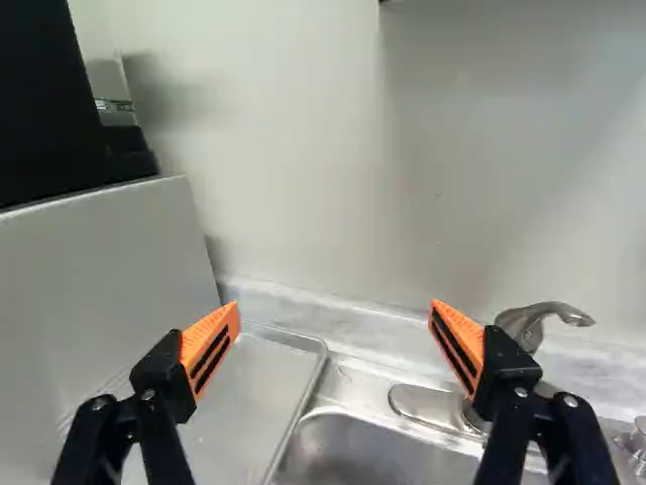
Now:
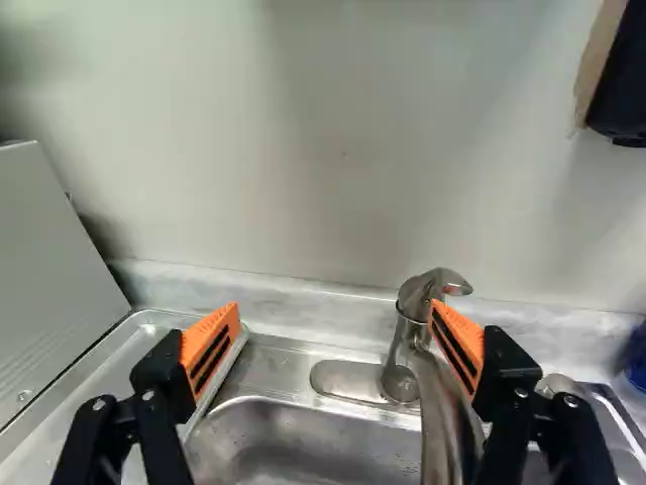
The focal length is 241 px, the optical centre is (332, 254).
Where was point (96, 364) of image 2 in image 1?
hidden
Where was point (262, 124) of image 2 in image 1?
[369, 170]
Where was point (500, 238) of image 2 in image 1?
[587, 279]
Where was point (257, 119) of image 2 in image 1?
[366, 166]
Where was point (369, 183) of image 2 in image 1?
[460, 221]
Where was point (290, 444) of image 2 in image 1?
[365, 464]
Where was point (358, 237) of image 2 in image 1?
[442, 269]
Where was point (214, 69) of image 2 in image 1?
[337, 127]
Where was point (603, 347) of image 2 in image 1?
out of view
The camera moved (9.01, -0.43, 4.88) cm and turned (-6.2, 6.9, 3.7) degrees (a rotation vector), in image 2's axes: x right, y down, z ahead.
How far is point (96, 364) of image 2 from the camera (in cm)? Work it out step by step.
Match in image 1: hidden, so can't triangulate
Estimated depth ≈ 37.4 cm
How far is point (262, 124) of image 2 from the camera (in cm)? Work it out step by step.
Match in image 1: (369, 170)
Lens distortion: small
With the camera's turn undone = (369, 170) rotated by (6.2, -6.9, -3.7) degrees = (334, 139)
Parallax in x = 334 - 262 = 72 px
Pixels from centre = 334 - 332 = 2 px
Depth = (focal length · move right - pixels from centre · move ahead) / parallax = (241 · 9.01 - 2 · 4.88) / 72 = (2171.41 - 9.76) / 72 = 2161.65 / 72 = 30.0 cm
